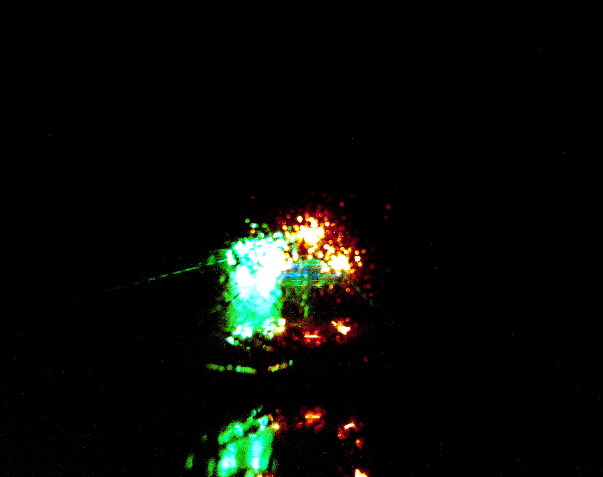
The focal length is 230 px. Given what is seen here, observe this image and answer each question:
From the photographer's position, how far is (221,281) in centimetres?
807

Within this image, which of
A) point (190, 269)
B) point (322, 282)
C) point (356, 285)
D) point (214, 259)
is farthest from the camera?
point (214, 259)

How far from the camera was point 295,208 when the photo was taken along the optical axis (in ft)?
17.7

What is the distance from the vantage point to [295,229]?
17.9 feet

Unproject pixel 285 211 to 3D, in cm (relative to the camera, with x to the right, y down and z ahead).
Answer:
(-48, -60, 543)

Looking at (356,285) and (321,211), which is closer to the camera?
(321,211)

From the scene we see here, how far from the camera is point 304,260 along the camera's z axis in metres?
5.37

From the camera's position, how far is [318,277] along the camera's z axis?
5325 millimetres

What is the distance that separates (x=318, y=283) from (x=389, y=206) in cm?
2210

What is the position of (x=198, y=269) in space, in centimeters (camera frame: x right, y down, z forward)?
(-531, 157, 1116)

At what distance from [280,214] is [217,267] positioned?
7.60 meters

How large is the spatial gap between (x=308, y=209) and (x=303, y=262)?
128 centimetres

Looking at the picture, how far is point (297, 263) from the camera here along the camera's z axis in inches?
212

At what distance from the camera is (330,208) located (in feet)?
17.5

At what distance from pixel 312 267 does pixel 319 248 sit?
0.46 m

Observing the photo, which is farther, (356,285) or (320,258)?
(356,285)

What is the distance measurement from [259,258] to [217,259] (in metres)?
2.72

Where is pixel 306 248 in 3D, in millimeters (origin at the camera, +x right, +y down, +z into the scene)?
(30, 262, 5439)

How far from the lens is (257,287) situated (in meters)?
7.05

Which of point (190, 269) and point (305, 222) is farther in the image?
point (190, 269)

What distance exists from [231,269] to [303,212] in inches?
271

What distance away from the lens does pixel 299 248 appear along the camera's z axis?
540cm

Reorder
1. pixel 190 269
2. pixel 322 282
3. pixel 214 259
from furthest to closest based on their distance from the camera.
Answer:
pixel 214 259
pixel 190 269
pixel 322 282
